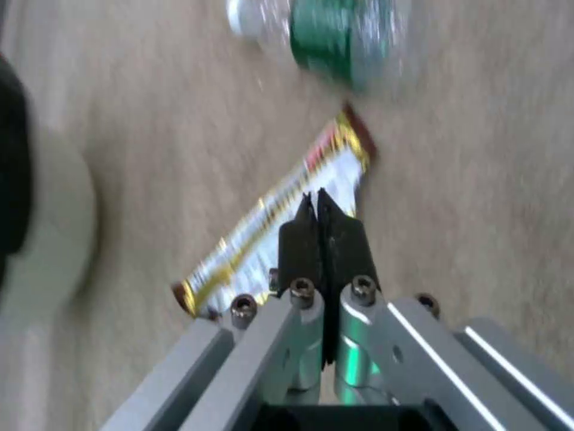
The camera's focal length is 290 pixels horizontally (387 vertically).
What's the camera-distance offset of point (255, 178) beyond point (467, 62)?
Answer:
Around 7.5 cm, I think.
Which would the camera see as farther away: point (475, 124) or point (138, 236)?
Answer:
The farther one is point (138, 236).
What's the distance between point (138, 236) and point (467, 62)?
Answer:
Approximately 36.3 cm.
